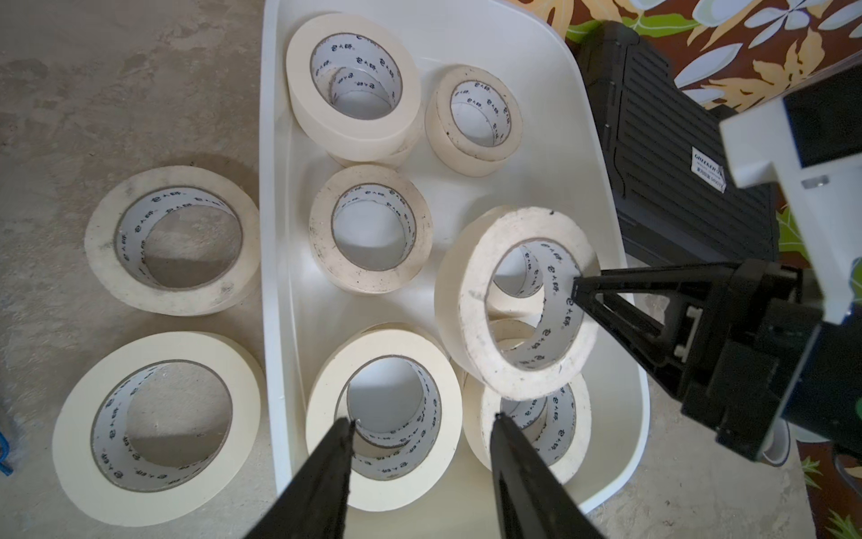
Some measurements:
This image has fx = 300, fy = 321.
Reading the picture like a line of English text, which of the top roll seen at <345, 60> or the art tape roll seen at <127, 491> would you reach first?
the art tape roll
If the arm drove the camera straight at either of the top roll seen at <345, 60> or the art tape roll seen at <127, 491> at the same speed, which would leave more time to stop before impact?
the top roll
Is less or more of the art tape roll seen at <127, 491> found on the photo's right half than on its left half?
less
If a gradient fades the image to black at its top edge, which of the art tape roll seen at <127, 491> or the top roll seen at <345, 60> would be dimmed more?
the top roll
